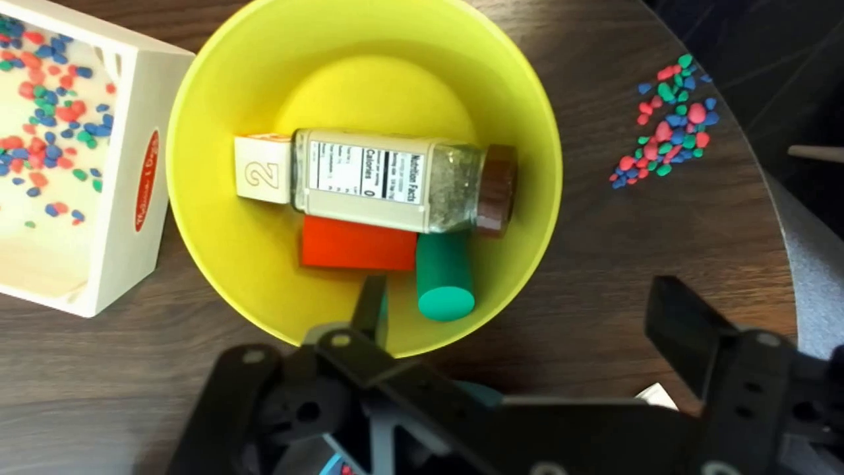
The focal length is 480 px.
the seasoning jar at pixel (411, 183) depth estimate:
222 mm
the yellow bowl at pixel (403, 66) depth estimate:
260 mm
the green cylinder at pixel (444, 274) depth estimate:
239 mm
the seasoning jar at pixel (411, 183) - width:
43 mm
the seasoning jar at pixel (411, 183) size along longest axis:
108 mm
